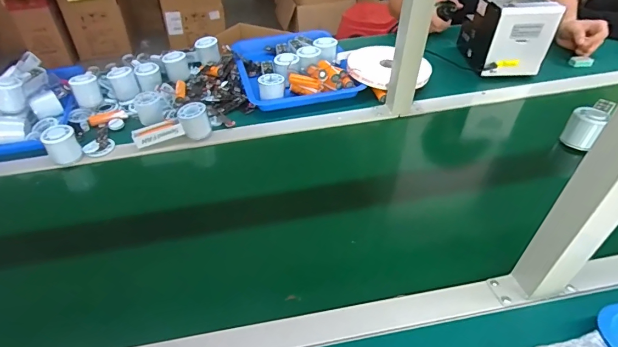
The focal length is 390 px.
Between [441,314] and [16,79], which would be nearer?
[441,314]

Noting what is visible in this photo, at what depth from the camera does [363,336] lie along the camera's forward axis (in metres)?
0.455

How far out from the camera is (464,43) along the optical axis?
1.008 metres

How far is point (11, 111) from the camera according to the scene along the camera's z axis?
756 millimetres

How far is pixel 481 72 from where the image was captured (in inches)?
36.49

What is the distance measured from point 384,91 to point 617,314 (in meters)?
0.560

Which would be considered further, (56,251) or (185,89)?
(185,89)

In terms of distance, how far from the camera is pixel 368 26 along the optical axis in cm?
206.7

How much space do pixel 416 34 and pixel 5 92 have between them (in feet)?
2.630

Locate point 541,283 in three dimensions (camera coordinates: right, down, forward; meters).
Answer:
(0.268, 0.130, 0.472)

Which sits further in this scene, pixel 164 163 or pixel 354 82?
pixel 354 82

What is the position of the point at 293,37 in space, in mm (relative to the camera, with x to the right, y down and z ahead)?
(-46, -355, 1046)

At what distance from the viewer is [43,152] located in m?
0.701

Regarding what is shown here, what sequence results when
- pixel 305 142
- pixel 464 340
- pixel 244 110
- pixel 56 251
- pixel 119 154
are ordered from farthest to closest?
pixel 305 142 > pixel 244 110 > pixel 119 154 > pixel 56 251 > pixel 464 340

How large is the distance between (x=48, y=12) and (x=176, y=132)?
227.0 centimetres

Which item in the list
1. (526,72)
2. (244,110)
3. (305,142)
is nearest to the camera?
(244,110)

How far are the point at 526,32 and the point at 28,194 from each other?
106.3 centimetres

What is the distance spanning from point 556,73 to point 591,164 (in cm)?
71.9

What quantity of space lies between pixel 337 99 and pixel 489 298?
50.7 cm

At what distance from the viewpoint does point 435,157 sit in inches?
58.17

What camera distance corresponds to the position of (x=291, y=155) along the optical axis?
111.2 centimetres

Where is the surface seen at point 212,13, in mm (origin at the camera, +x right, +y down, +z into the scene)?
(-644, -1037, 2564)

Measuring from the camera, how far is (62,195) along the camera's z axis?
2.389ft
